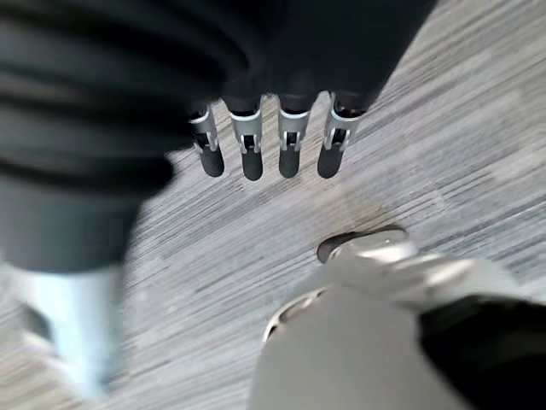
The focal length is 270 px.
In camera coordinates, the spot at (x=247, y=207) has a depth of 23 in.
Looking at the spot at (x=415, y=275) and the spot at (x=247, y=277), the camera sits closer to the spot at (x=415, y=275).
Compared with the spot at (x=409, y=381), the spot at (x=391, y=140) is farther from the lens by 16 in.
